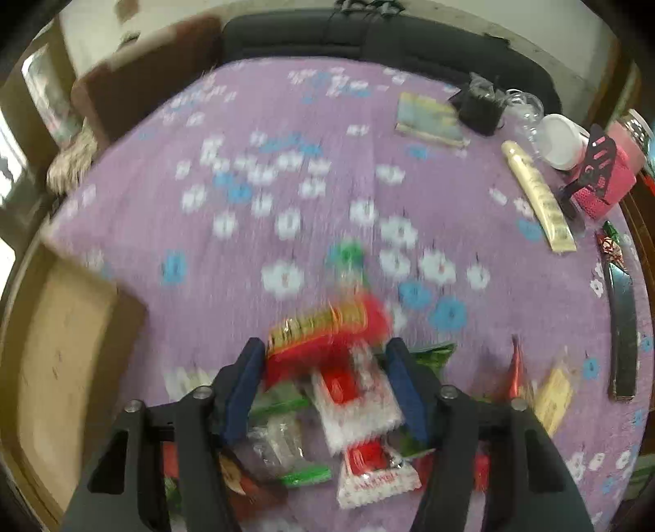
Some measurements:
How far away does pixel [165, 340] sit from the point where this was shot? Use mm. about 137 millimeters
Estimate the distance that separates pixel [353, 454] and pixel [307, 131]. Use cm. about 26.8 centimeters
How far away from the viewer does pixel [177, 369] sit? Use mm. about 129 millimeters
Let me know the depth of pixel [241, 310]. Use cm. about 14.6 centimeters
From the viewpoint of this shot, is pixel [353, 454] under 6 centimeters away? no
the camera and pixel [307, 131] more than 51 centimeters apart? no
